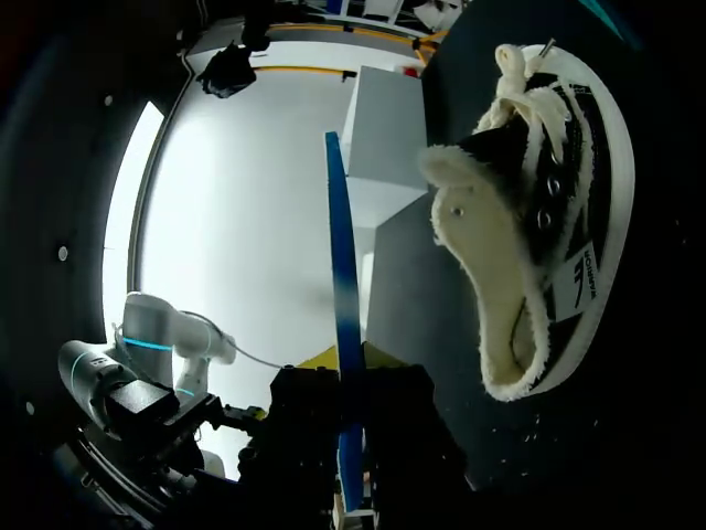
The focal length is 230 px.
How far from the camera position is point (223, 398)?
4.304ft

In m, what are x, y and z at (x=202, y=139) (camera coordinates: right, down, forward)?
(-1.209, -0.971, 1.369)

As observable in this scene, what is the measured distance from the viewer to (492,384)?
0.419ft

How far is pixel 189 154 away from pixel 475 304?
6.669 feet

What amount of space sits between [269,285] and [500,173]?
4.857 feet

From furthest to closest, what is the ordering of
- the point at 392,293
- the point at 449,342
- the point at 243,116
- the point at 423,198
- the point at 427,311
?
the point at 243,116, the point at 392,293, the point at 423,198, the point at 427,311, the point at 449,342

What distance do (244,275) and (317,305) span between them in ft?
1.688

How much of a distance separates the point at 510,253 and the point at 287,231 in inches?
56.44

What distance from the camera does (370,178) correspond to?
0.361 m

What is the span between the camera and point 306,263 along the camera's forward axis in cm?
146.6

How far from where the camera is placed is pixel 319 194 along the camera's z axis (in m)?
1.491

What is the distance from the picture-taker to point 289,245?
144.7 centimetres

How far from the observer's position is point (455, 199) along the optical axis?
0.136 metres

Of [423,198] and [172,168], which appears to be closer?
[423,198]

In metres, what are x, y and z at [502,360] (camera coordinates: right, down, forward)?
(0.111, 0.074, 0.139)

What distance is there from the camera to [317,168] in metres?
1.491

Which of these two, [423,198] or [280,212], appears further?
[280,212]

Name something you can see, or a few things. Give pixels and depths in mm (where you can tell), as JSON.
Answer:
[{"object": "insole", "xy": [341, 287]}, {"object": "black shoe", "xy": [531, 210], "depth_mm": 71}]
